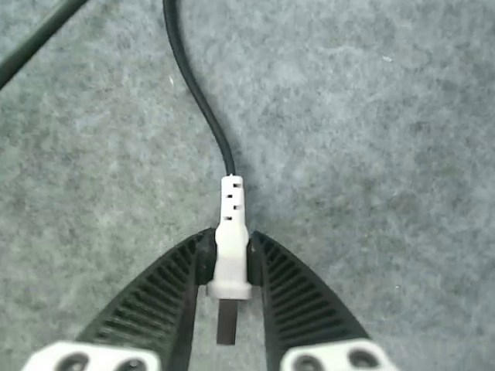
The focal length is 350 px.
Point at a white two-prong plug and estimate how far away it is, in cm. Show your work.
Pixel: (229, 284)
Opposite edges: (229, 175), (229, 298)
Size in the image = 298 - 175 = 123 px
Real size ≈ 4.2 cm
Depth = focal length · real size / size in the image = 350 · 4.2 / 123 = 12.0 cm
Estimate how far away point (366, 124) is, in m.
0.128
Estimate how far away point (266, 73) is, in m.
0.129
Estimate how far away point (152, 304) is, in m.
0.089
